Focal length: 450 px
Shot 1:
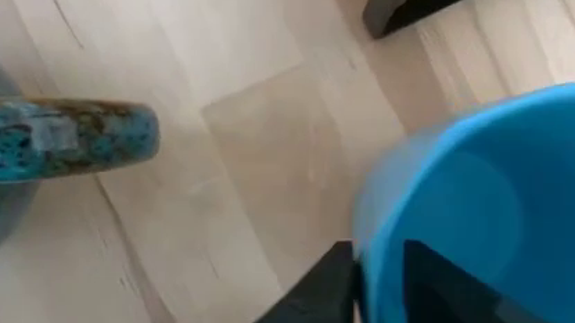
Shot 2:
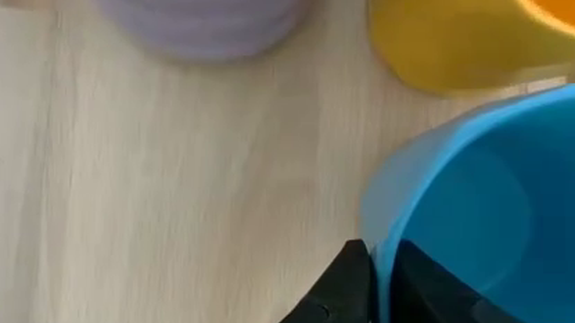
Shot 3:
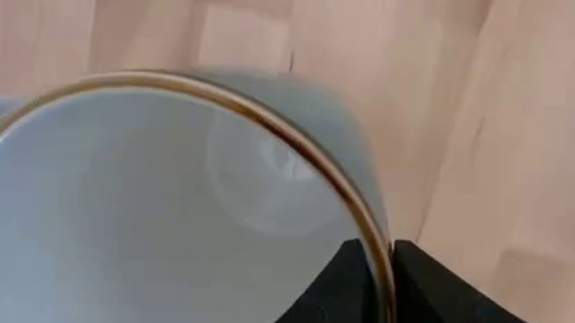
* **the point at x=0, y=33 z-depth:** 0.237 meters
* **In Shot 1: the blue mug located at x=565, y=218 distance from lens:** 0.141 meters
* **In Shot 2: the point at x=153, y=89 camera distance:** 0.195 meters
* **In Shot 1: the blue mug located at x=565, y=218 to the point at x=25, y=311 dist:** 0.210 meters
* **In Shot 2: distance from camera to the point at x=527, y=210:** 0.136 meters
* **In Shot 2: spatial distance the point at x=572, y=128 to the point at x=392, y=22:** 0.080 meters
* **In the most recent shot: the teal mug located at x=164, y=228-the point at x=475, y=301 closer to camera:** the point at x=475, y=301
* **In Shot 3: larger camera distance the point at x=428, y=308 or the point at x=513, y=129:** the point at x=513, y=129
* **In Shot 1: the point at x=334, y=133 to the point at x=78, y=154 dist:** 0.107 meters
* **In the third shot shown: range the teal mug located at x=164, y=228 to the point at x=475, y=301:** 0.099 meters
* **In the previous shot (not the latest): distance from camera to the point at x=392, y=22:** 0.167 meters
